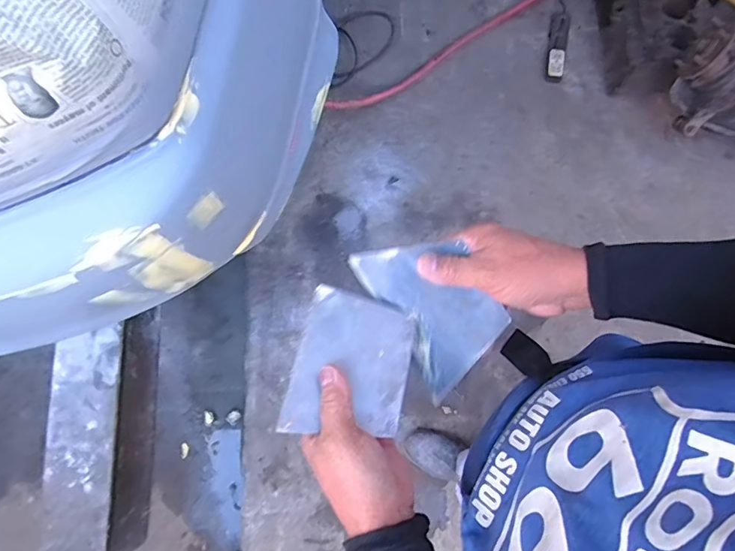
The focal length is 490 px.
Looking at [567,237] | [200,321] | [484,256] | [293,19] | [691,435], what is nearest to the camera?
[691,435]

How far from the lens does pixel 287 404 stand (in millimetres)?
382

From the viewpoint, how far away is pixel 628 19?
1277 millimetres

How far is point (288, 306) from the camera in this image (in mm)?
1382

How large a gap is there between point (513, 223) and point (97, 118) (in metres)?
1.203

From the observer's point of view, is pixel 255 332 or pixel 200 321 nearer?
pixel 255 332

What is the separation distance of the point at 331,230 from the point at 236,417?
0.614 m

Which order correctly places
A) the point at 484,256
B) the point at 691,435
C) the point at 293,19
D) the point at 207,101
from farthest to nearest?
the point at 293,19, the point at 207,101, the point at 484,256, the point at 691,435

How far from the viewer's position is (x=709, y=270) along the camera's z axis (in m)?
0.318

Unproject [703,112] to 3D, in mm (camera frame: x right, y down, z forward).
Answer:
(842, -407, 1134)

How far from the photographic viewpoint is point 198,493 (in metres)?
1.418

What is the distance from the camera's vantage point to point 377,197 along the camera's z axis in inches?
57.07

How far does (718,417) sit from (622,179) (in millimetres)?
1358

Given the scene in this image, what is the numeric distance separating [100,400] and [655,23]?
5.323 ft

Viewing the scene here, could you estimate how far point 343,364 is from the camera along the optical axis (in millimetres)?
394

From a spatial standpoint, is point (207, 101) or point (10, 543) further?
point (10, 543)

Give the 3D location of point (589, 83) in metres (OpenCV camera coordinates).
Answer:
(0.674, -0.579, 1.415)

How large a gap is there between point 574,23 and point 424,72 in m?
0.501

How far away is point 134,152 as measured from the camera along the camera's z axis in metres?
0.423

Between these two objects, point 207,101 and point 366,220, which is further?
point 366,220

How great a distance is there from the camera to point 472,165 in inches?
56.19

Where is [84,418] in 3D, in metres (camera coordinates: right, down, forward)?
(-0.526, 0.272, 0.988)

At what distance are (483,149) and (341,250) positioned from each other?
0.521 m
